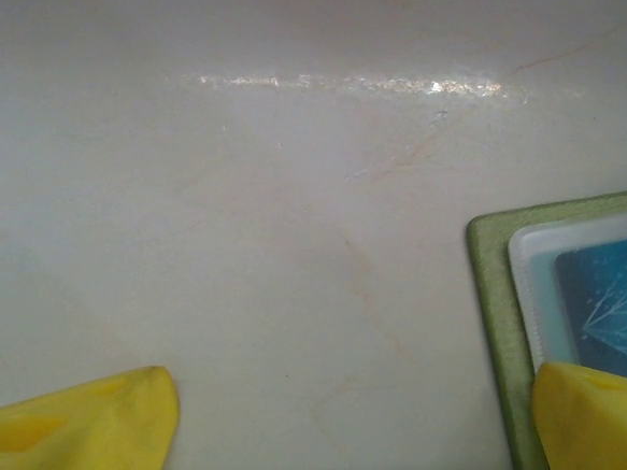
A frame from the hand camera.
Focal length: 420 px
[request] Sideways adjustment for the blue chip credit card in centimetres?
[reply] 6.6 cm right
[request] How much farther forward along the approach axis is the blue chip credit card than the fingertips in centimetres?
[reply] 1.7 cm
